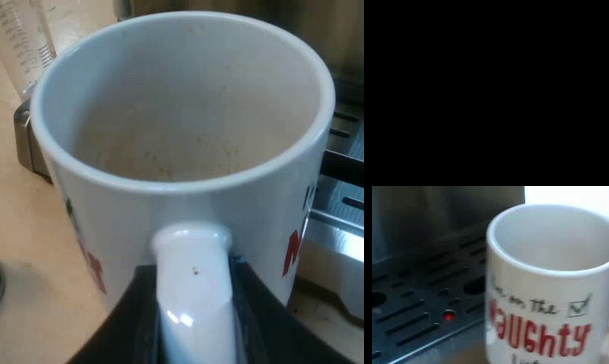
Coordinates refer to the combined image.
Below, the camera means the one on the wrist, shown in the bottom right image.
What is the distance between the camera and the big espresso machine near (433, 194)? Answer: 44.2 cm
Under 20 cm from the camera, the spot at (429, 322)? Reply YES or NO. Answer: NO
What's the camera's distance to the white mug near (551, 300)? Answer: 26.4 cm
